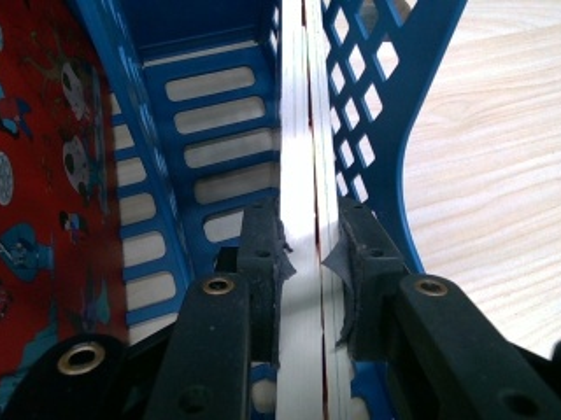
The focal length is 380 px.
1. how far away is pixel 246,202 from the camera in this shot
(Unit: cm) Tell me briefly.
Depth: 22.9 centimetres.
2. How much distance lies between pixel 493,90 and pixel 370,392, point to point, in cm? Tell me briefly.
roughly 22.8 centimetres
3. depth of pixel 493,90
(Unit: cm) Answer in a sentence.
I'd estimate 28.1 centimetres.
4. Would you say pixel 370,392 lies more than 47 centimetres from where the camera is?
No
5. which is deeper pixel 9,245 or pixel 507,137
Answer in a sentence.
That's pixel 507,137.
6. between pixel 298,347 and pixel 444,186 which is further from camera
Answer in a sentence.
The farther one is pixel 444,186.
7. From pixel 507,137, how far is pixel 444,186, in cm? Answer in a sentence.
It's about 6.5 centimetres.
